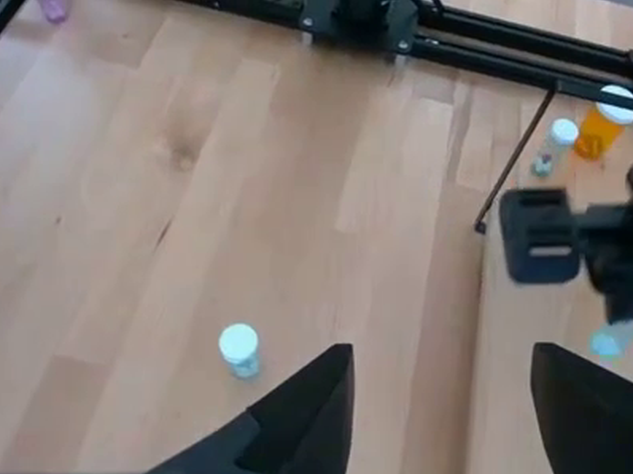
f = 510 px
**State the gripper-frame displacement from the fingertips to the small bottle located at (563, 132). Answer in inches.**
6.0 in to the right, then 0.5 in up, then 16.5 in forward

